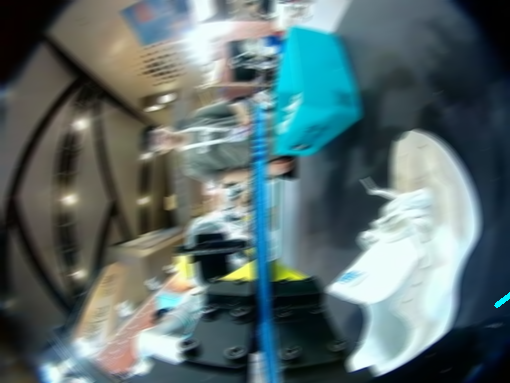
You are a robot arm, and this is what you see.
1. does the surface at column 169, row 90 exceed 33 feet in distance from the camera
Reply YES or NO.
NO
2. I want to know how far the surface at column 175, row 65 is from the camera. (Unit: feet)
14.2 feet
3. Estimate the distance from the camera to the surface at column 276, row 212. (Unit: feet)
4.5 feet
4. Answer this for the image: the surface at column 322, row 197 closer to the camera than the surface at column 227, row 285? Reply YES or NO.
NO
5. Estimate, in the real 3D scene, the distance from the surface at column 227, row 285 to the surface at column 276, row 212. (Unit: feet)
4.3 feet
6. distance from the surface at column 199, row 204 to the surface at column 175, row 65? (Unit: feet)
17.8 feet
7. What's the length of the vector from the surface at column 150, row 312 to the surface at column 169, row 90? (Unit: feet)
22.5 feet
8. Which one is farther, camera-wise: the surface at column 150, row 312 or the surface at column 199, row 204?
the surface at column 199, row 204
